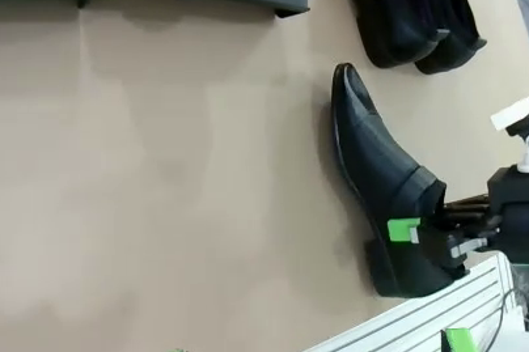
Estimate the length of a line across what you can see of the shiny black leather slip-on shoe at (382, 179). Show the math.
Real size ≈ 8.3 cm
Endpoints: (351, 189), (425, 167)
Size in the image = √((425 − 351)² + (189 − 167)²) = 77 px
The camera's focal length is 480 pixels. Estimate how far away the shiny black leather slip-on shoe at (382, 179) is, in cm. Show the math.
Distance from the camera = focal length × real size / size in the image = 480 × 8.3 / 77 = 51.7 cm
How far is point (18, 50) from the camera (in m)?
0.336
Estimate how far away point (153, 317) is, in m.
0.398
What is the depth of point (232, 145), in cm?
46.3
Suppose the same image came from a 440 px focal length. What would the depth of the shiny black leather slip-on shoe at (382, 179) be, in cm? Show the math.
Distance from the camera = focal length × real size / size in the image = 440 × 8.3 / 77 = 47.4 cm
